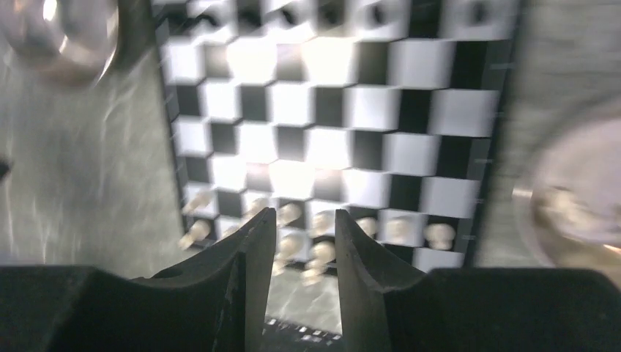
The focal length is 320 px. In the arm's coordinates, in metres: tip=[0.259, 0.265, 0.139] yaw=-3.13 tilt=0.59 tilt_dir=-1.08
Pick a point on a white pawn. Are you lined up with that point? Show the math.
White pawn: at (199, 231)
Spot straight below the gripper: (352, 151)
Error right in the image ≈ -0.146 m
Error up in the image ≈ -0.091 m
Image right, in the arm's axes = (cos(yaw), sin(yaw)) = (cos(-3.13), sin(-3.13)) = (-1.000, -0.012)
Image up, in the arm's axes = (-sin(yaw), cos(yaw)) = (0.012, -1.000)
Move = error right × image right + error up × image up = -0.146 × (-1.000, -0.012) + (-0.091) × (0.012, -1.000) = (0.145, 0.093) m
Goal = tip + move = (0.259, 0.265) + (0.145, 0.093) = (0.404, 0.358) m
Length of the move = √(0.145² + 0.093²) = 0.172 m
Lined up (within 0.02 m)? 0.172 ≥ 0.02, so no
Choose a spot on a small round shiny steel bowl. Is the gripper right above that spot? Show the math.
Small round shiny steel bowl: at (58, 33)
Spot straight below the gripper: (352, 151)
Error right in the image ≈ -0.291 m
Error up in the image ≈ 0.092 m
Image right, in the arm's axes = (cos(yaw), sin(yaw)) = (cos(-3.13), sin(-3.13)) = (-1.000, -0.012)
Image up, in the arm's axes = (-sin(yaw), cos(yaw)) = (0.012, -1.000)
Move = error right × image right + error up × image up = -0.291 × (-1.000, -0.012) + 0.092 × (0.012, -1.000) = (0.292, -0.089) m
Goal = tip + move = (0.259, 0.265) + (0.292, -0.089) = (0.551, 0.176) m
Length of the move = √(0.292² + (-0.089)²) = 0.305 m
Lined up (within 0.02 m)? 0.305 ≥ 0.02, so no
